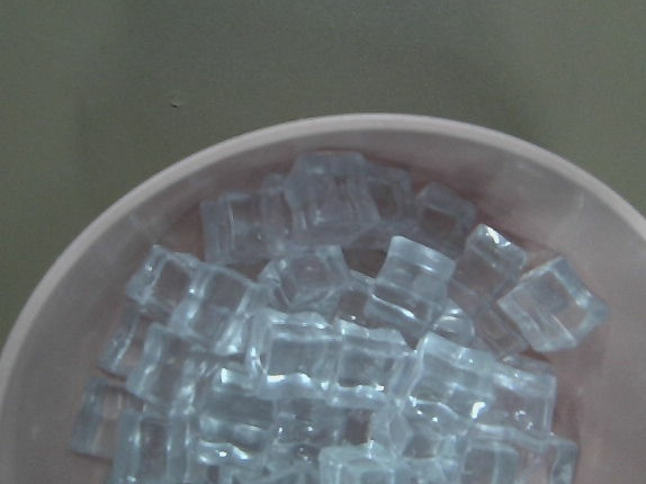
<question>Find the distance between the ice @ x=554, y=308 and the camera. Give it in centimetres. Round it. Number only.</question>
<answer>17</answer>
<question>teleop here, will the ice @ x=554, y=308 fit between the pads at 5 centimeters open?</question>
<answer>yes</answer>
